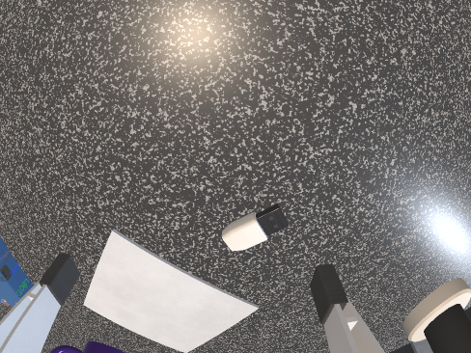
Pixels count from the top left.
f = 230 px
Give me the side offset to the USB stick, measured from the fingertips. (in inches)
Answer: right by 1.1 inches
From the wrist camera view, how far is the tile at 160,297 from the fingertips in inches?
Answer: around 3.1 inches
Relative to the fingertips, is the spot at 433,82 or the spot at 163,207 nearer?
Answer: the spot at 163,207
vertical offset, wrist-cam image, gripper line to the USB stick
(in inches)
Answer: up by 0.1 inches
